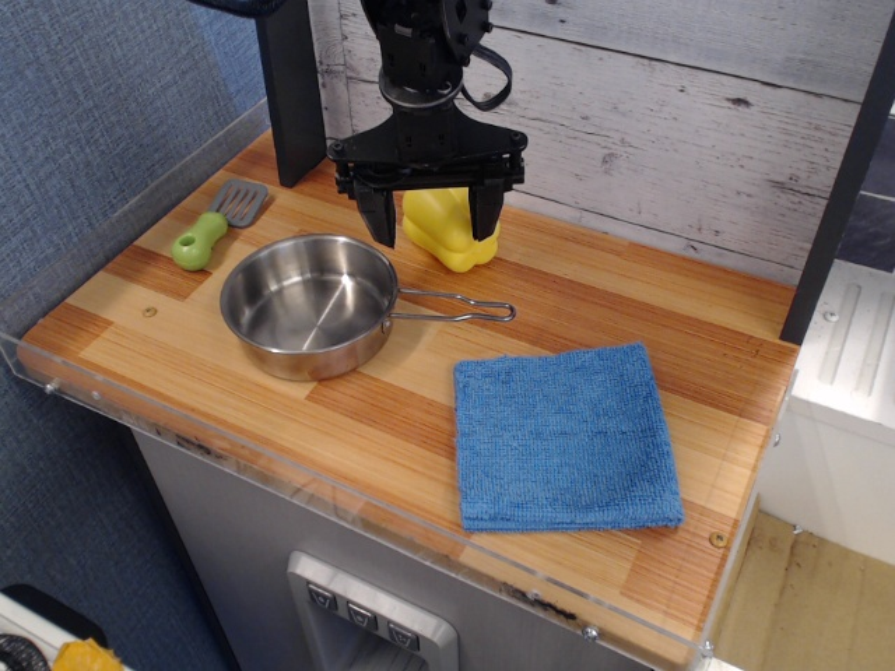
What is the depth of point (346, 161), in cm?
43.7
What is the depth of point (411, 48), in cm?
37.2
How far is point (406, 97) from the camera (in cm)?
39.2
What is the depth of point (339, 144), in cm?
44.0
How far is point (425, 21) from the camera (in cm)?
36.8
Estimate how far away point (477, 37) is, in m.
0.387
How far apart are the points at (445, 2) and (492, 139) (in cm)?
10.4
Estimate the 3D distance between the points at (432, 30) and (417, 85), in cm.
3.1
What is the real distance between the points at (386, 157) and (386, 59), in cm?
6.0
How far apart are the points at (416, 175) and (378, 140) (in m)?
0.027
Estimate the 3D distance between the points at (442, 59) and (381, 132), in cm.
7.4
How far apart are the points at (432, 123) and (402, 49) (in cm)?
4.4
